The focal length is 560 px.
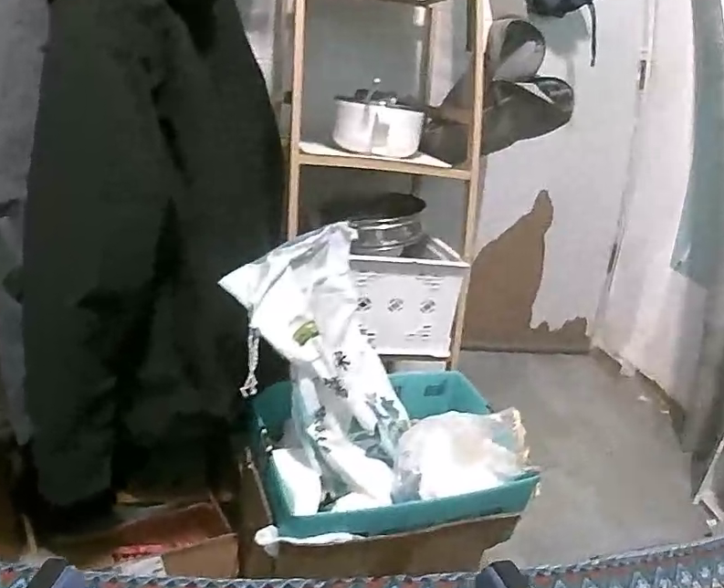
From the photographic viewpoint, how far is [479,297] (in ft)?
6.14

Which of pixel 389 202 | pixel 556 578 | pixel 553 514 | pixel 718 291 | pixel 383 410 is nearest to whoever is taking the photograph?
pixel 556 578

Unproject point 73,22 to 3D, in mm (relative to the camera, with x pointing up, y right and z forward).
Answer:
(314, -290, 501)

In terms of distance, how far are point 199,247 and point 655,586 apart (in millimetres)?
644

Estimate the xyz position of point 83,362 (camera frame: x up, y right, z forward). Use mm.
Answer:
(-65, -297, 545)

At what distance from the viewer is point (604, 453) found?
4.655 ft

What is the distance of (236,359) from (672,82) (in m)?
1.76

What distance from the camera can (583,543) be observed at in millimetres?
1071

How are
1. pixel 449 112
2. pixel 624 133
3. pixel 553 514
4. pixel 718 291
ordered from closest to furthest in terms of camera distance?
1. pixel 449 112
2. pixel 553 514
3. pixel 718 291
4. pixel 624 133

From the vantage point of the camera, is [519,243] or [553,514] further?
[519,243]

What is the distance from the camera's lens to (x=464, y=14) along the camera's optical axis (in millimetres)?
1037

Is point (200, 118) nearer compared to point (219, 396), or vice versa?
point (200, 118)

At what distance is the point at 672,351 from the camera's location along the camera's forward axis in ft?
5.67

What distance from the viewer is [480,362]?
5.989 feet

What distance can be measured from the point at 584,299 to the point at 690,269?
17.28 inches

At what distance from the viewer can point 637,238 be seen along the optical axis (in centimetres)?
184.8

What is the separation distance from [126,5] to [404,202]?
61.1 cm

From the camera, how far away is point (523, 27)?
2.901 feet

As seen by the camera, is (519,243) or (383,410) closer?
(383,410)

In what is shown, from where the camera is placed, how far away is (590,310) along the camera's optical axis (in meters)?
2.00

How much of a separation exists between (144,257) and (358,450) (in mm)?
352

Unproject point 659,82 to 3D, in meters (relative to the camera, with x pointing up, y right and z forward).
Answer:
(0.780, 1.043, 1.664)

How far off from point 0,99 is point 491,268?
5.179 feet
